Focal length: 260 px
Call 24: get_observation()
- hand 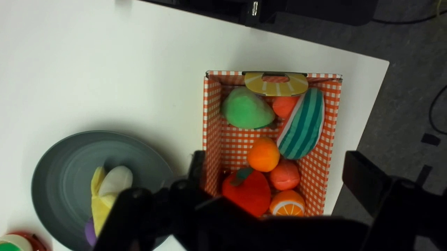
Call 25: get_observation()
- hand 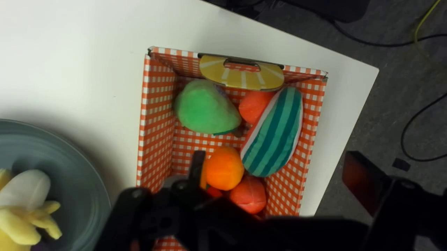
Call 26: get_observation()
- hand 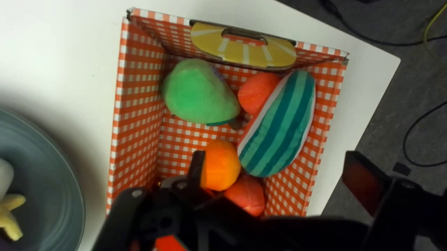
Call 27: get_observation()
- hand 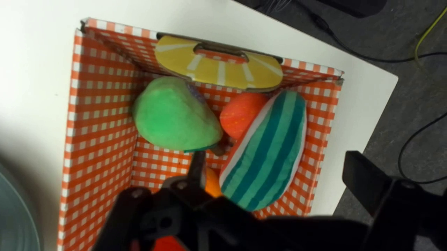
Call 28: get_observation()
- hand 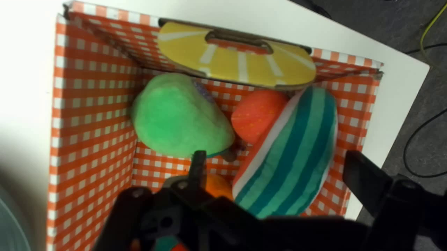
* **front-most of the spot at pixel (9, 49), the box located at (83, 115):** box located at (83, 115)
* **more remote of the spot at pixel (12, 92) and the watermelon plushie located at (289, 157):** spot at pixel (12, 92)
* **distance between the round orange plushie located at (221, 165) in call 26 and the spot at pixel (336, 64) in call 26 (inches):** 6
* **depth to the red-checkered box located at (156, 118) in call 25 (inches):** 11
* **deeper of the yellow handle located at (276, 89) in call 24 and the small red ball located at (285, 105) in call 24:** small red ball
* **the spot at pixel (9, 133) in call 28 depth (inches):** 9
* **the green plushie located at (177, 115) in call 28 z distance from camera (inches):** 7
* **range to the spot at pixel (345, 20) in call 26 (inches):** 40
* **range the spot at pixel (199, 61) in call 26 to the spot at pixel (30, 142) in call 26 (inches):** 9
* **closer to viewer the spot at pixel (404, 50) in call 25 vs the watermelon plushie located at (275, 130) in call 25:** watermelon plushie located at (275, 130) in call 25
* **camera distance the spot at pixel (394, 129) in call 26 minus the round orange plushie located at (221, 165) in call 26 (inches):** 34
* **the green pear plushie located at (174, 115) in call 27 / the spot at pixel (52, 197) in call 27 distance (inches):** 7
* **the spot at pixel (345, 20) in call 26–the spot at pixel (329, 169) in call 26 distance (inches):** 35
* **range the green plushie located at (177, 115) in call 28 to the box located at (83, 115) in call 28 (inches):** 2
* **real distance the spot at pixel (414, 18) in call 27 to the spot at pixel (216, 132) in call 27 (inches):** 47
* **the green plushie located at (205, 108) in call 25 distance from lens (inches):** 11
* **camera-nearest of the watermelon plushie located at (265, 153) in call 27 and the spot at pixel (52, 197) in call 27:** watermelon plushie located at (265, 153) in call 27
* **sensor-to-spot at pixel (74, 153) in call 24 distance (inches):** 18
